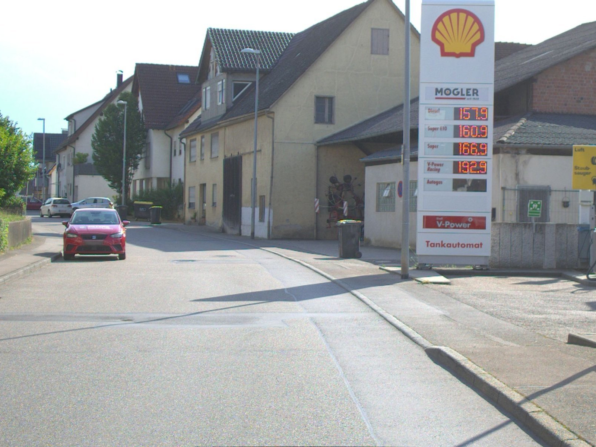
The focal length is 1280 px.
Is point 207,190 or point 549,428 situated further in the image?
point 207,190

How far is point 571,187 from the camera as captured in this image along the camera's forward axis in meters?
35.9

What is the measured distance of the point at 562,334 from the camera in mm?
15237

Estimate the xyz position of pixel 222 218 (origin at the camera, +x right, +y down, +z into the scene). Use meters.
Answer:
(-4.07, -0.25, 69.14)

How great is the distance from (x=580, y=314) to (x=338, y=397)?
8754mm

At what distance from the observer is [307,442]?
335 inches

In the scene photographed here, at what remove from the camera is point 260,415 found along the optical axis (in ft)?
30.8

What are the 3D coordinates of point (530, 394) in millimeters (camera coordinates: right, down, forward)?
(1781, 1302, 9773)

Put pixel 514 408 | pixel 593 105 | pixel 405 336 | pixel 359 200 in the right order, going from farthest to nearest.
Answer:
pixel 359 200 > pixel 593 105 > pixel 405 336 > pixel 514 408

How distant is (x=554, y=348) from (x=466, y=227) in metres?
15.9

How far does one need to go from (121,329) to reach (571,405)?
27.3ft

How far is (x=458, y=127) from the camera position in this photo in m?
29.1

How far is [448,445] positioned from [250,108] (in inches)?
2228

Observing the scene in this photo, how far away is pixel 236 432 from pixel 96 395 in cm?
207

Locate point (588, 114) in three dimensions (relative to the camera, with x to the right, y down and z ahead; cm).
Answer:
(1037, -387, 4554)

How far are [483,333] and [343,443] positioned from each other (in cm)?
733

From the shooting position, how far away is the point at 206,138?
244 feet

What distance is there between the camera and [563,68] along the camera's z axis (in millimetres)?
45129

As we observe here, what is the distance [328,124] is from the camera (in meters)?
56.6

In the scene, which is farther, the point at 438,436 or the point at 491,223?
the point at 491,223

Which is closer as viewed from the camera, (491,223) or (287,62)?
(491,223)

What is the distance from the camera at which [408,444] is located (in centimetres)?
837

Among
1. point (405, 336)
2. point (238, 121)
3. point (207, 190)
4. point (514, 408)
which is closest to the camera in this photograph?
point (514, 408)
